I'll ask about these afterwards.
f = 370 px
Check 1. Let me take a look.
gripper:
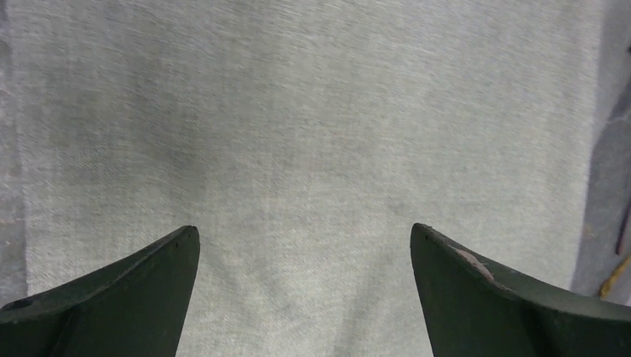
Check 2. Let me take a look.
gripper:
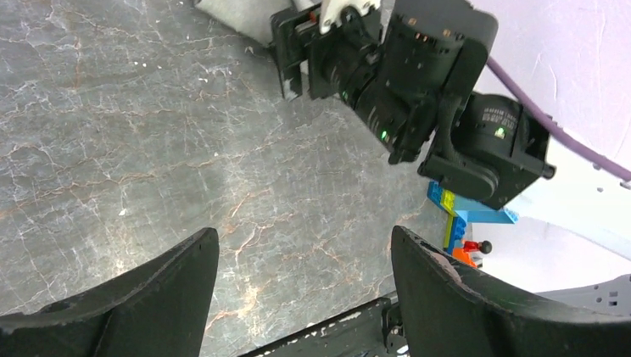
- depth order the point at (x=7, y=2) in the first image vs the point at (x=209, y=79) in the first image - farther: the point at (x=209, y=79) in the first image
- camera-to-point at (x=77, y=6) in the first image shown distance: 5.3 inches
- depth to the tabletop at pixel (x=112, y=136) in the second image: 11.9 inches
